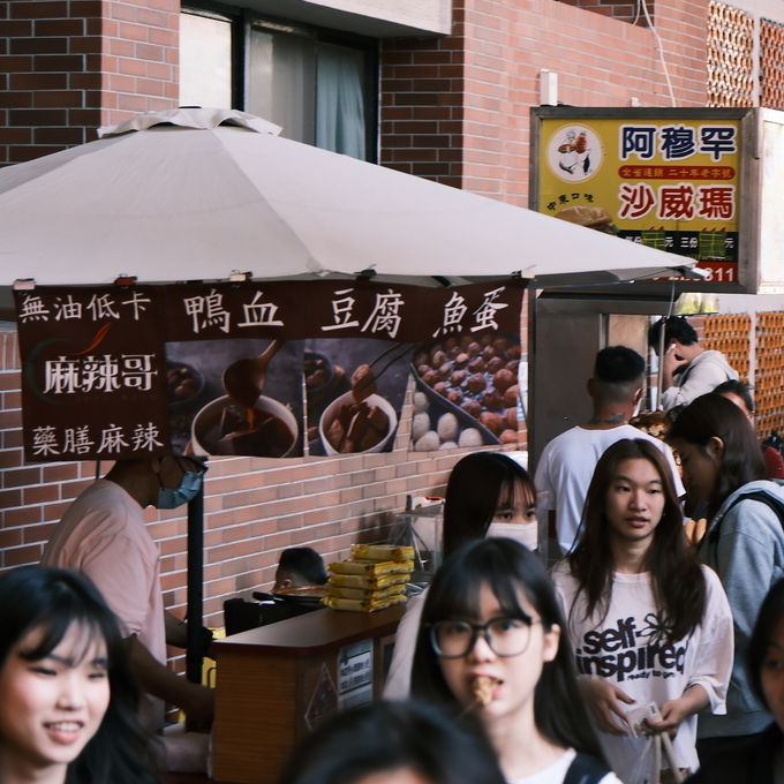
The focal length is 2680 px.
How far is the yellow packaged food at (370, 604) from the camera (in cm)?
671.4
